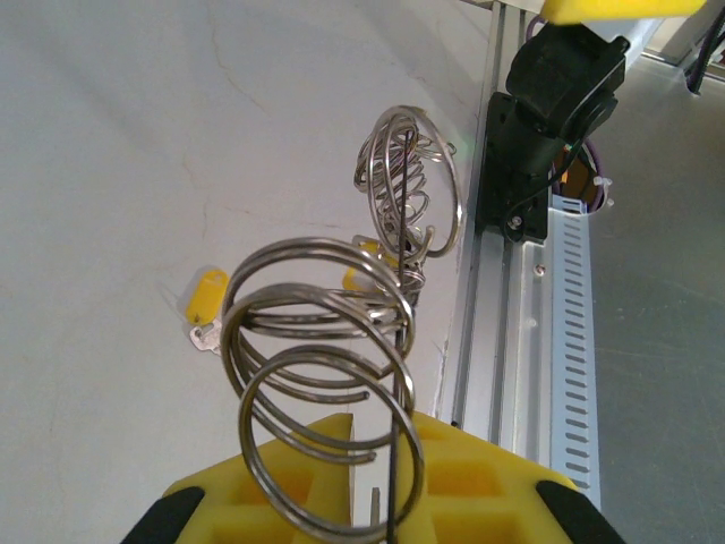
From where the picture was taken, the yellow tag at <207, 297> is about 13 inches away.
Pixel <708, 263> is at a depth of 18 inches.
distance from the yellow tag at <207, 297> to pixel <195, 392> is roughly 3 inches
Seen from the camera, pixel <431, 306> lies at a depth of 15 inches.
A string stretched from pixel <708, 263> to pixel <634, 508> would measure 11 inches.
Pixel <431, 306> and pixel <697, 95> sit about 21 inches from each other.
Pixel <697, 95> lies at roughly 24 inches from the camera.
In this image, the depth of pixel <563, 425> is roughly 14 inches.
